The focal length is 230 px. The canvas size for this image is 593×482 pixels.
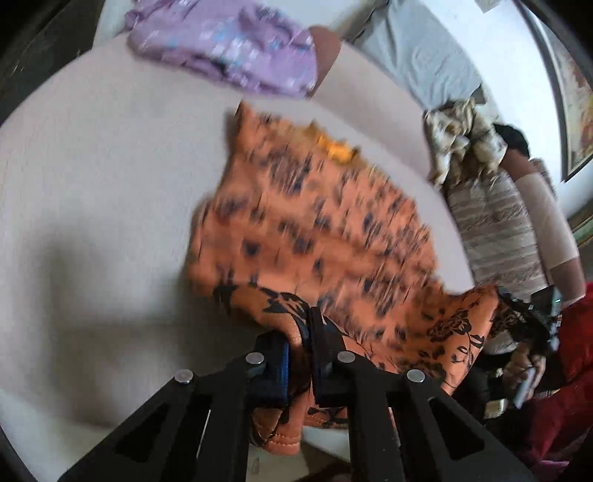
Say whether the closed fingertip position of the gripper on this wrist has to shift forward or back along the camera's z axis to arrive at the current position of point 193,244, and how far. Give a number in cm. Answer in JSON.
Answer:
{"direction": "forward", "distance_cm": 5.3}

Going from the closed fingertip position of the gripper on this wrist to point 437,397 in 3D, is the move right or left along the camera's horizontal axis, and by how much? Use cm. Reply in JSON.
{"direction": "right", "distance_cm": 4.5}

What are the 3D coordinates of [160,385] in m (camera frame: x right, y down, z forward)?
(-0.104, 0.100, 0.130)

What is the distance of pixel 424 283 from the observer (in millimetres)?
379

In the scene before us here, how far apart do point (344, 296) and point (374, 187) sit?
27.6cm

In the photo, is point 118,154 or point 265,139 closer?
point 118,154

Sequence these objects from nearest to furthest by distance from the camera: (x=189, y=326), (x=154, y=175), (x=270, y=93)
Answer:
(x=189, y=326)
(x=154, y=175)
(x=270, y=93)

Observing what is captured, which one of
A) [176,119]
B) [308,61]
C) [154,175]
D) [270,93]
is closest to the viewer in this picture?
[154,175]

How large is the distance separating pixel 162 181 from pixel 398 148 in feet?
2.62

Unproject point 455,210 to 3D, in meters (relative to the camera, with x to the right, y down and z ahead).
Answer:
(0.718, -0.200, 0.832)

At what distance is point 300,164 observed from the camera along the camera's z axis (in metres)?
0.30

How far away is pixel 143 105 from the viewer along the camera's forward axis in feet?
0.73

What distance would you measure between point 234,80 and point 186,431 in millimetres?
498

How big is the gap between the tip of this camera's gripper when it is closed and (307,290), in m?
0.10

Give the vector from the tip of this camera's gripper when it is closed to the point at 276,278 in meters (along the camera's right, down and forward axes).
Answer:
(-0.018, -0.011, 0.088)

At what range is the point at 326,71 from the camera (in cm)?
49.1

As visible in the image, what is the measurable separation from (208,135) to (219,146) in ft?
0.08

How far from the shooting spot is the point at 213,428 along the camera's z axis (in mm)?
45

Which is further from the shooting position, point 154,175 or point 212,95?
point 212,95

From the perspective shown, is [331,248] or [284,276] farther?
[331,248]

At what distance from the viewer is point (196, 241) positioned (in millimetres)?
185

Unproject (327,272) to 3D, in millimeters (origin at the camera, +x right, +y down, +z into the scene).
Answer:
(37, 21, 260)

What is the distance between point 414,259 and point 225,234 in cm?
35.0

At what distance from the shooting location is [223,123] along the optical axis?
0.29 m

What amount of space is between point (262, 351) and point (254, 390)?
21 millimetres

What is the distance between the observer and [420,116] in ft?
2.11

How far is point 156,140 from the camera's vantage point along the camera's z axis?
0.703 ft
